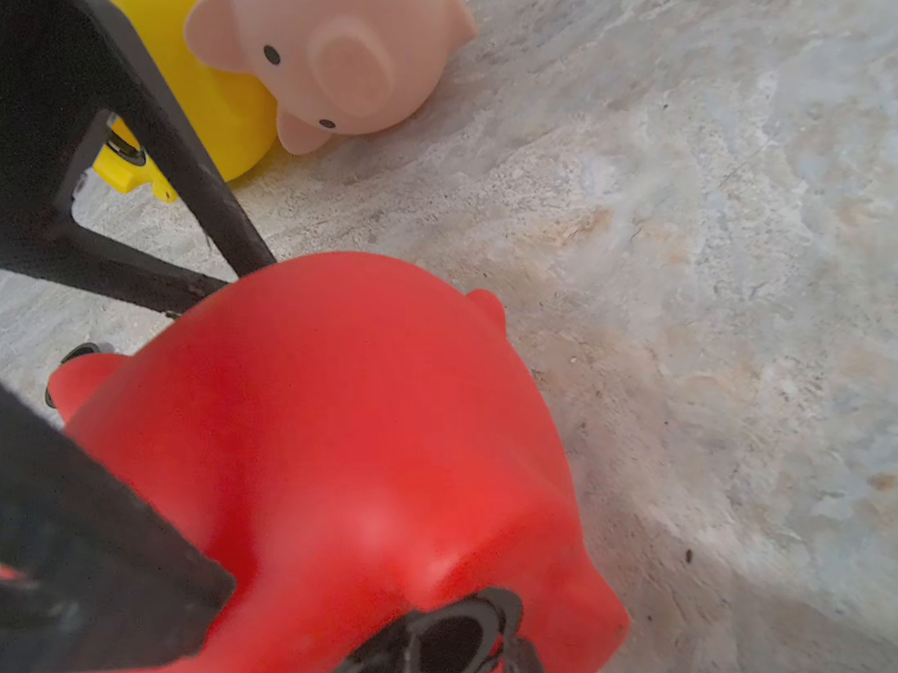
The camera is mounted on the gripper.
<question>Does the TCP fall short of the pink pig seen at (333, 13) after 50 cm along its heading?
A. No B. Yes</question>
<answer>A.</answer>
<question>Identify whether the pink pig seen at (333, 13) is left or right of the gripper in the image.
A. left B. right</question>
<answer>A.</answer>
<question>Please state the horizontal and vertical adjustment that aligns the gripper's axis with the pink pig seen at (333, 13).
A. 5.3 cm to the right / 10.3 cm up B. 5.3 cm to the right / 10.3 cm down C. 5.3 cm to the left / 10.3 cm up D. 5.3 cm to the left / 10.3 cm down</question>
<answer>C.</answer>
